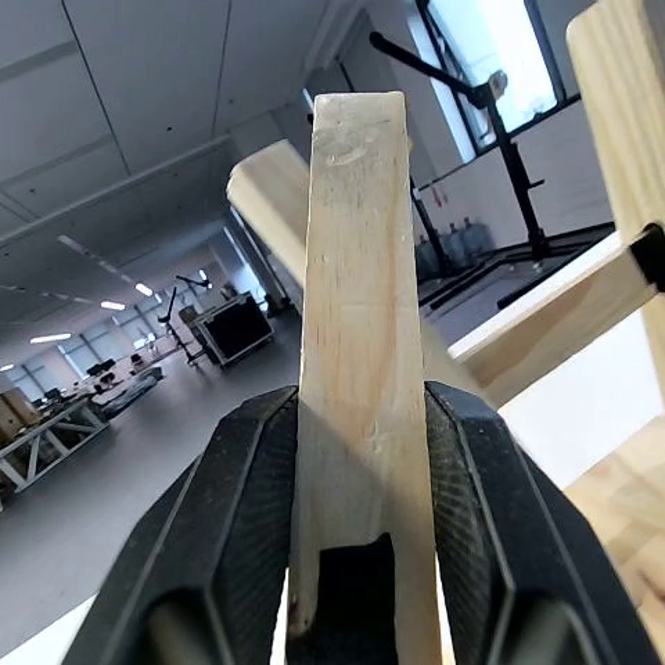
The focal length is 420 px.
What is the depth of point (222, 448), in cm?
7.1
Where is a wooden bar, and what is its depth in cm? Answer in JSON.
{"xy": [360, 463], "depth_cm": 8.4}
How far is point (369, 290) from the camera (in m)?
0.103
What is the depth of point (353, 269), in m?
0.106
